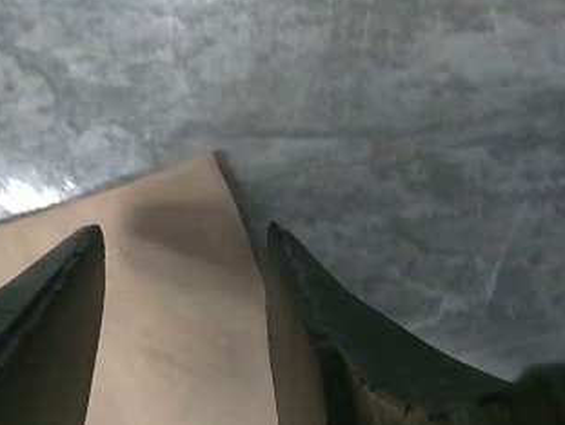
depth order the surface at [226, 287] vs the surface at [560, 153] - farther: the surface at [226, 287]
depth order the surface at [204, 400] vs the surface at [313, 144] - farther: the surface at [204, 400]
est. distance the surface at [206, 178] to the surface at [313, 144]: 25 millimeters
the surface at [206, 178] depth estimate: 155 millimeters
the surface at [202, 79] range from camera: 147 millimeters
